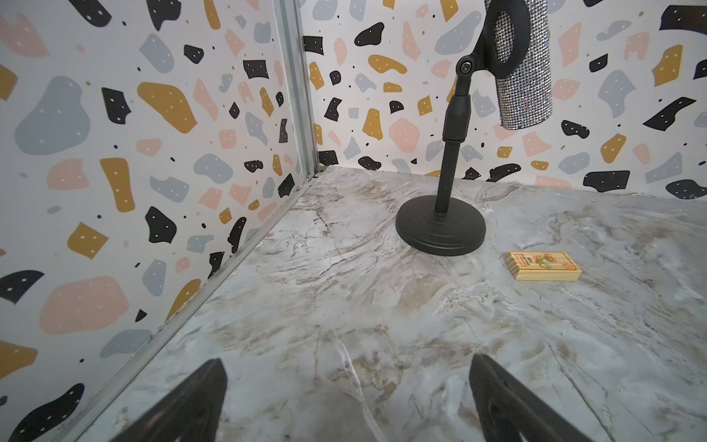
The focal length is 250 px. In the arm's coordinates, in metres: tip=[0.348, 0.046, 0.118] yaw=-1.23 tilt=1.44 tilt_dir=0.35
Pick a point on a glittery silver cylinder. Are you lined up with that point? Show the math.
Glittery silver cylinder: at (524, 91)
Spot straight below the gripper: below the image
Error right in the image ≈ 0.158 m
Error up in the image ≈ 0.192 m
Image right, in the arm's axes = (cos(yaw), sin(yaw)) = (cos(-1.23), sin(-1.23)) = (0.334, -0.942)
Image up, in the arm's axes = (-sin(yaw), cos(yaw)) = (0.942, 0.334)
Move = error right × image right + error up × image up = 0.158 × (0.334, -0.942) + 0.192 × (0.942, 0.334) = (0.234, -0.085) m
New position = tip + move = (0.348, 0.046) + (0.234, -0.085) = (0.582, -0.039) m
Distance to move = √(0.234² + (-0.085)²) = 0.249 m
Lined up (within 0.02 m)? 0.249 ≥ 0.02, so no
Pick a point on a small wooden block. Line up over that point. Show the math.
Small wooden block: at (531, 266)
Spot straight below the gripper: below the image
Error right in the image ≈ 0.188 m
Error up in the image ≈ 0.143 m
Image right, in the arm's axes = (cos(yaw), sin(yaw)) = (cos(-1.23), sin(-1.23)) = (0.334, -0.942)
Image up, in the arm's axes = (-sin(yaw), cos(yaw)) = (0.942, 0.334)
Move = error right × image right + error up × image up = 0.188 × (0.334, -0.942) + 0.143 × (0.942, 0.334) = (0.197, -0.129) m
New position = tip + move = (0.348, 0.046) + (0.197, -0.129) = (0.545, -0.083) m
Distance to move = √(0.197² + (-0.129)²) = 0.235 m
Lined up to begin with (within 0.02 m)? 0.235 ≥ 0.02, so no
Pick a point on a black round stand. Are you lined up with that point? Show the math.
Black round stand: at (445, 235)
Spot straight below the gripper: below the image
Error right in the image ≈ 0.115 m
Error up in the image ≈ 0.197 m
Image right, in the arm's axes = (cos(yaw), sin(yaw)) = (cos(-1.23), sin(-1.23)) = (0.334, -0.942)
Image up, in the arm's axes = (-sin(yaw), cos(yaw)) = (0.942, 0.334)
Move = error right × image right + error up × image up = 0.115 × (0.334, -0.942) + 0.197 × (0.942, 0.334) = (0.224, -0.043) m
New position = tip + move = (0.348, 0.046) + (0.224, -0.043) = (0.572, 0.003) m
Distance to move = √(0.224² + (-0.043)²) = 0.228 m
Lined up (within 0.02 m)? 0.228 ≥ 0.02, so no
